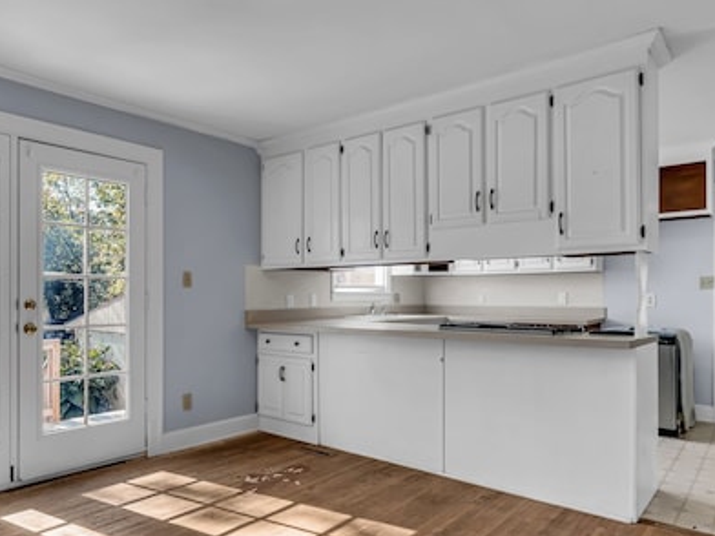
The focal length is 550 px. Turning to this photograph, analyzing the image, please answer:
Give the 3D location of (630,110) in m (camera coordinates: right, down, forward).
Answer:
(1.38, -0.80, 2.89)

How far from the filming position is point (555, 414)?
9.71 ft

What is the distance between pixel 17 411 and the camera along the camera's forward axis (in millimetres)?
3157

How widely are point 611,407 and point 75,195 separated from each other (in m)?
3.36

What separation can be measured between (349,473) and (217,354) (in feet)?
4.81

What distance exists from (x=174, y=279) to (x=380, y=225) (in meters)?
1.55

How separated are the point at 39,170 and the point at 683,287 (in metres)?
5.25

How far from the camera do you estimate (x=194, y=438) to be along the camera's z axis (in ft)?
13.4

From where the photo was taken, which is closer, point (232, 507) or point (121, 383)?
point (232, 507)

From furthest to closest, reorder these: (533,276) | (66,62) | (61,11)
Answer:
(533,276), (66,62), (61,11)

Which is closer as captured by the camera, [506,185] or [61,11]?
[61,11]

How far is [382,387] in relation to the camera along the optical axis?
12.3ft

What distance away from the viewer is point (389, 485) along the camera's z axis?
3240mm

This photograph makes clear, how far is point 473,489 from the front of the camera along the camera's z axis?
125 inches

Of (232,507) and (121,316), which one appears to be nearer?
(232,507)

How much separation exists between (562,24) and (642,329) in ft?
5.38

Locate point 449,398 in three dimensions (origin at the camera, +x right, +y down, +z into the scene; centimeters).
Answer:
(56, 80, 337)

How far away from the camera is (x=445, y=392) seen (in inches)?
134

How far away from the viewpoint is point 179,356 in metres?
4.02

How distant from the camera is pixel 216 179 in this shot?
14.4 feet

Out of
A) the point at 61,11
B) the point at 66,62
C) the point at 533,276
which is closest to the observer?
the point at 61,11

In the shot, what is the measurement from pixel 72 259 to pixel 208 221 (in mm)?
1094

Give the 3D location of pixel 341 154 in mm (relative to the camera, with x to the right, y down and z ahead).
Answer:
(-119, -847, 4195)
